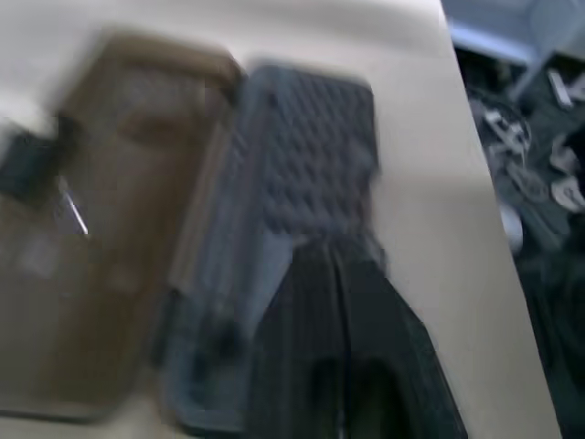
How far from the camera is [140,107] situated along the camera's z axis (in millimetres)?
194

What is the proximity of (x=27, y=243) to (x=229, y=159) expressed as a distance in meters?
0.09

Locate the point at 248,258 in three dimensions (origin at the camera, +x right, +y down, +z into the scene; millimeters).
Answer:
(-18, 15, 146)

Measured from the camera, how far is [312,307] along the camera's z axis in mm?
65

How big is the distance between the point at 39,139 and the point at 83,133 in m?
0.02

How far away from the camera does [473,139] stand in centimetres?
24.7

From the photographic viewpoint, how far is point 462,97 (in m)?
0.27

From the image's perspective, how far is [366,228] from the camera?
0.581ft

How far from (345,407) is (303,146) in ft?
0.48

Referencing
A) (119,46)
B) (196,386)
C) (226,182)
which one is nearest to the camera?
(196,386)

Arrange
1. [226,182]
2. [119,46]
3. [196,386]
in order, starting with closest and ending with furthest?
[196,386] → [226,182] → [119,46]

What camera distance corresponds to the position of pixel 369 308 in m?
0.06

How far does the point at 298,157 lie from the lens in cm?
18.5

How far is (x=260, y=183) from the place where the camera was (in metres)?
0.17

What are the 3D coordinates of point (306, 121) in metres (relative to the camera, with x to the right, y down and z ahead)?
(0.008, -0.055, 0.201)

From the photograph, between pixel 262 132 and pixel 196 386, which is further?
pixel 262 132

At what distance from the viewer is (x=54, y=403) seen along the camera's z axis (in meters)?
0.12

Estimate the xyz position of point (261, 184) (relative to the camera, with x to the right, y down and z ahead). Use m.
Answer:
(-0.014, -0.017, 0.165)

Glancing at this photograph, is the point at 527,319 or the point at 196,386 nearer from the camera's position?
the point at 196,386

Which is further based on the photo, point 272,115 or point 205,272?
point 272,115

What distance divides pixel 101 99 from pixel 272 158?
0.330 feet

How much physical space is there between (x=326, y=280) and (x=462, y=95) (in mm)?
262
